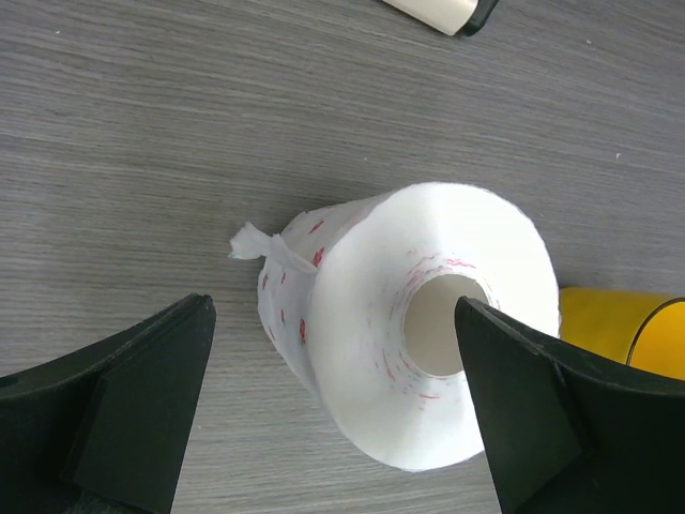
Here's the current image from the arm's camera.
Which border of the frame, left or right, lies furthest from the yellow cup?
left
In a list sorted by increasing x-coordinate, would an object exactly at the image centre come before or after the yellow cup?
before
